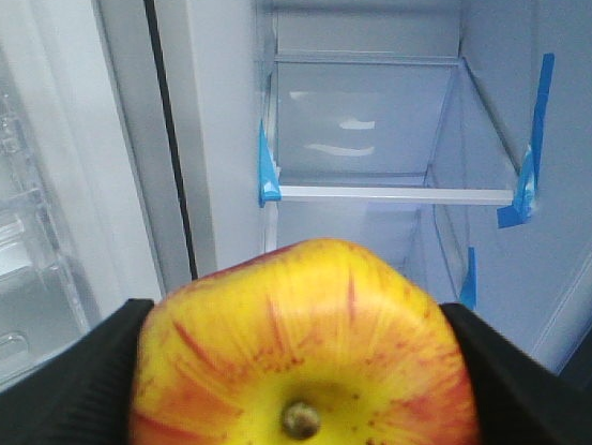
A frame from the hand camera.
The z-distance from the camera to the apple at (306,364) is 0.088 meters.
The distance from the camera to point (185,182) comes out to 0.338 meters.
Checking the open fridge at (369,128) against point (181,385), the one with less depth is point (181,385).
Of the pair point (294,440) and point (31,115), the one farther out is point (31,115).
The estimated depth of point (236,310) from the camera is 0.090 meters.
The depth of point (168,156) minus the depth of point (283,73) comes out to -0.507 meters.
